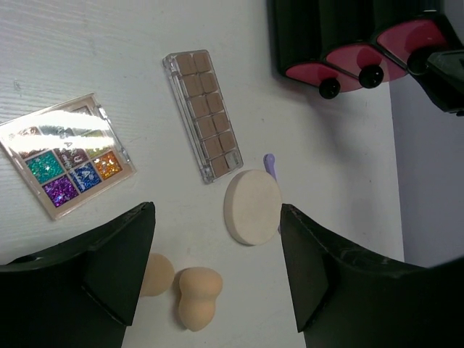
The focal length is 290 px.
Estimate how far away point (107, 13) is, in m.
0.234
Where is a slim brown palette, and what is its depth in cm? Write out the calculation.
Position in the image: (191, 70)
Edge pixels: (184, 52), (225, 174)
Apparent size = sqrt((225 - 184)^2 + (174 - 52)^2) = 129 px
Physical size ≈ 12.7 cm
Depth = focal length * physical size / apparent size = 290 * 12.7 / 129 = 28.6 cm
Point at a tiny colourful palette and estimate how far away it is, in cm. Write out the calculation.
Position in the image: (65, 148)
Edge pixels: (22, 175), (112, 127)
Apparent size = sqrt((112 - 22)^2 + (175 - 127)^2) = 102 px
Physical size ≈ 7.2 cm
Depth = focal length * physical size / apparent size = 290 * 7.2 / 102 = 20.5 cm
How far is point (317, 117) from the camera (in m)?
0.457
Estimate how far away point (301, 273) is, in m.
0.104
